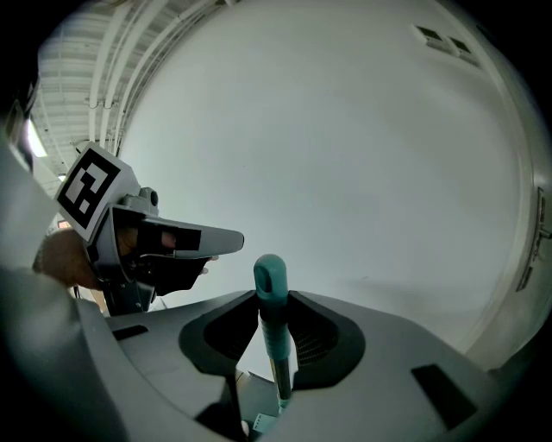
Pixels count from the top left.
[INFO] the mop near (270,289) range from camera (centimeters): 9.1
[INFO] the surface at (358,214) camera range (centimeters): 19.8
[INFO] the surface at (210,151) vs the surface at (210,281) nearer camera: surface at (210,151)
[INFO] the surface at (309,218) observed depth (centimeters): 23.6
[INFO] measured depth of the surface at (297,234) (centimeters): 25.1
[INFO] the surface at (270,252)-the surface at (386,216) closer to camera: surface at (386,216)
